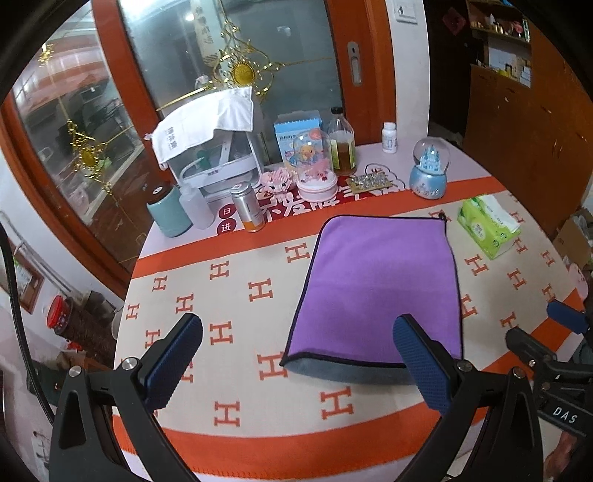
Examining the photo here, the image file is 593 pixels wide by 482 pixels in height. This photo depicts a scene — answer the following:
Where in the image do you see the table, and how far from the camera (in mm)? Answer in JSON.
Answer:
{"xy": [222, 408], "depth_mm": 295}

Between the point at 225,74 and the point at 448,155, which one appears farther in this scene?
the point at 225,74

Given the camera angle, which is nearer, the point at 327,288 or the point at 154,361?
the point at 154,361

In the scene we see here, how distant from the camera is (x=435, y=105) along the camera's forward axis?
2.29 m

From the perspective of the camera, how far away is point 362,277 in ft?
1.32

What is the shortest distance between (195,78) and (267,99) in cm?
25.1

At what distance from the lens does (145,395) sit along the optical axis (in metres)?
0.06

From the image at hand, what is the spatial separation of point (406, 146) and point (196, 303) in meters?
0.83

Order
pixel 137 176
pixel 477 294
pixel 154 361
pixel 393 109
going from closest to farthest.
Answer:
1. pixel 154 361
2. pixel 477 294
3. pixel 393 109
4. pixel 137 176

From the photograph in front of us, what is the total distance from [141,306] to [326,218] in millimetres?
504

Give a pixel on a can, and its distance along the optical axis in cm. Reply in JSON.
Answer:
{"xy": [248, 208], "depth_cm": 49.3}

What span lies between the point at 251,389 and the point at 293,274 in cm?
23.0

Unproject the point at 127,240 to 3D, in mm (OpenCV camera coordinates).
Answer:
(-882, -56, 968)

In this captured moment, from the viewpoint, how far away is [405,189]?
545 millimetres

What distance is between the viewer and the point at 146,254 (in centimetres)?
58.2

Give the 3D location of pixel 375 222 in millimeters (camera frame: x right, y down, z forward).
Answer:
(176, -63, 479)

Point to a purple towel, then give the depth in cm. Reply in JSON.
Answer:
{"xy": [378, 282], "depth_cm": 38.9}

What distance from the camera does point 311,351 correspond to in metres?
0.34

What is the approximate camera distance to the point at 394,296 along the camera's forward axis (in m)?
0.36

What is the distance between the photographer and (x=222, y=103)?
46.3 centimetres

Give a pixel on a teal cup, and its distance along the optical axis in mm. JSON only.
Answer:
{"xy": [167, 211], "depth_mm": 536}
